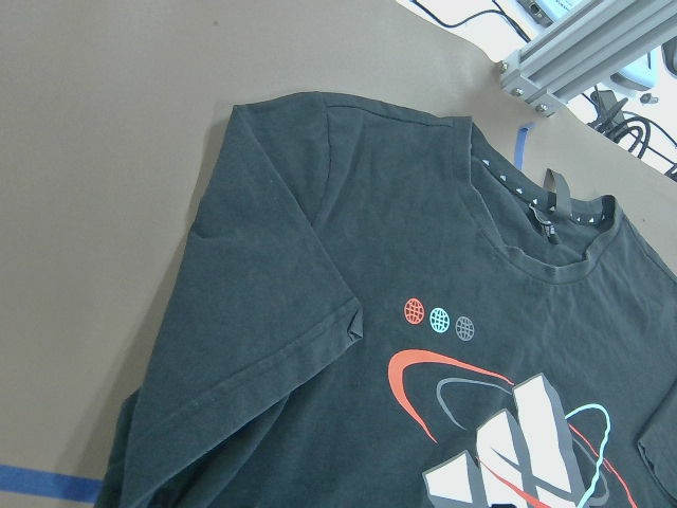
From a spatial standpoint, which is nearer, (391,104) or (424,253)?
(424,253)

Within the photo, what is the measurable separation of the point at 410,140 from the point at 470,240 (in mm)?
90

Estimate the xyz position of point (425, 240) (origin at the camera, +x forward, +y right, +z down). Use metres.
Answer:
(0.360, 0.063, -0.012)

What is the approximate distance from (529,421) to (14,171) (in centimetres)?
36.4

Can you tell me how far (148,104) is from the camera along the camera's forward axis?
0.958 feet

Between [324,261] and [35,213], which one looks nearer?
[35,213]

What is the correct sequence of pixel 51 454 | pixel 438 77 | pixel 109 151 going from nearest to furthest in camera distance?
pixel 51 454, pixel 109 151, pixel 438 77

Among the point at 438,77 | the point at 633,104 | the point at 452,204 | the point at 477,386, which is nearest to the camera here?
the point at 477,386

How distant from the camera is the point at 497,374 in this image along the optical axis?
1.177 feet

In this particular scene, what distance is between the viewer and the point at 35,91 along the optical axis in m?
0.262

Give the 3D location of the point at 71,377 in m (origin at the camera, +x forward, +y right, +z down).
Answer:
(0.236, -0.129, 0.058)

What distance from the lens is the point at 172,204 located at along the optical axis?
284mm

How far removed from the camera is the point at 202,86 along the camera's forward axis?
313 mm

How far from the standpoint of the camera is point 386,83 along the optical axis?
39.1 centimetres

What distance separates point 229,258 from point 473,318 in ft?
0.610

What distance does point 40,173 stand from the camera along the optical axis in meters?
0.253

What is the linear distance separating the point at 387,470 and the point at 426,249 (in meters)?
0.152

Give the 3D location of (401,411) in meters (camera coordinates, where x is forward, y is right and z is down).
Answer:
(0.312, 0.040, 0.098)

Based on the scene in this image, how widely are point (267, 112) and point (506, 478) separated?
29.6 centimetres

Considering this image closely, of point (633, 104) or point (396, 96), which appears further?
point (633, 104)

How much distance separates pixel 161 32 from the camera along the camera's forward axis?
0.308m

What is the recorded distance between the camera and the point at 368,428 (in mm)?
298

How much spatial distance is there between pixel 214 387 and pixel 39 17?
0.748 feet
